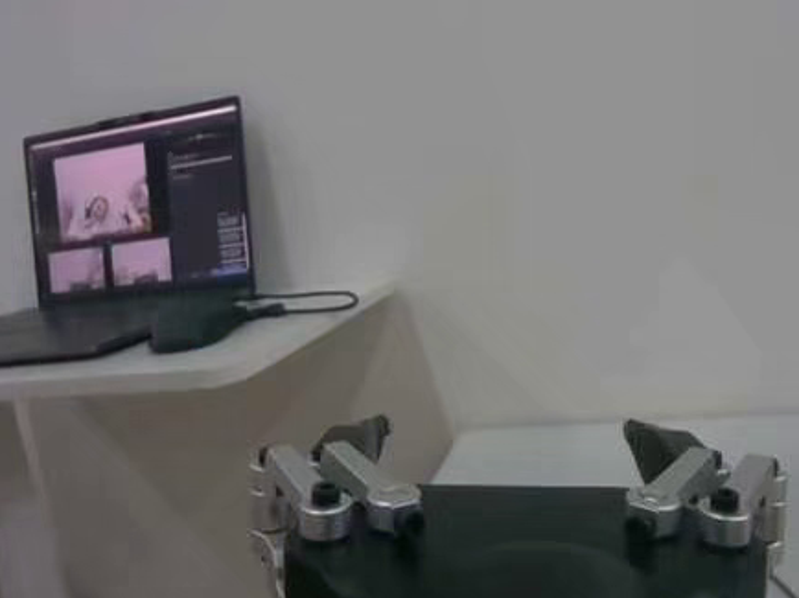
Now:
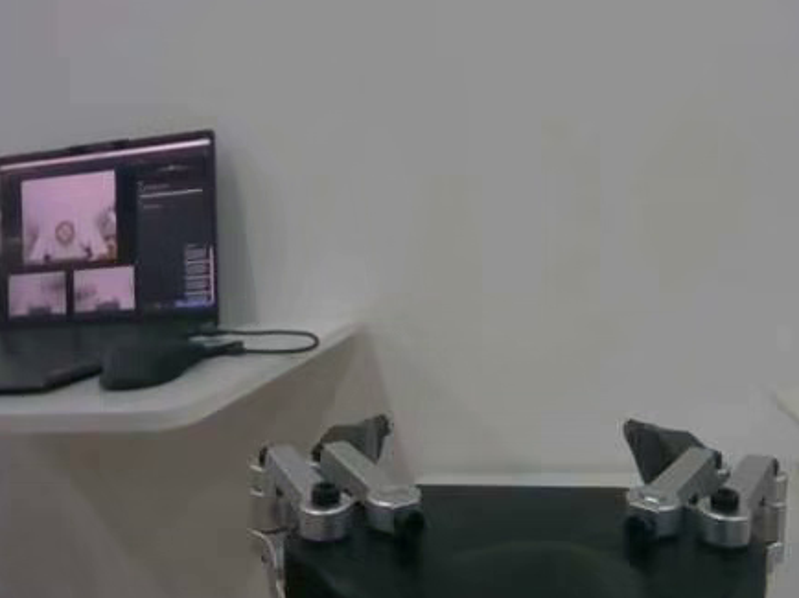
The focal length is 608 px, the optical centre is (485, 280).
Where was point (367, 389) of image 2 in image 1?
[406, 344]
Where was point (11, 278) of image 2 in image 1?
[51, 256]
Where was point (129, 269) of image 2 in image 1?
[164, 241]
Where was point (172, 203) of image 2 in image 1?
[202, 172]
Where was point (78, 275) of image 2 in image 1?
[115, 249]
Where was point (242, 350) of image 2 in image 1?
[283, 311]
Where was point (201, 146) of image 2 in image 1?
[228, 113]
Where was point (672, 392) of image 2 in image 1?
[714, 338]
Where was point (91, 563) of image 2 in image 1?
[146, 529]
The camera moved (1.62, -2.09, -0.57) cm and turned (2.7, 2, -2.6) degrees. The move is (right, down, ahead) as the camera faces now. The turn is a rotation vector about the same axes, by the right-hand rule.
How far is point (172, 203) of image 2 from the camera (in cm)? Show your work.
In image 1: (202, 172)
Lens distortion: small
Without the rotation = (202, 172) rotated by (-2.7, -2, 2.6) degrees = (183, 186)
Parallax in y = 186 - 203 = -17 px
Pixels from centre = 186 - 280 = -94 px
Depth = (focal length · move down - pixels from centre · move ahead) / parallax = (608 · (-2.09) - (-94) · (-0.57)) / (-17) = (-1270.72 - 53.58) / (-17) = -1324.3 / (-17) = 77.9 cm
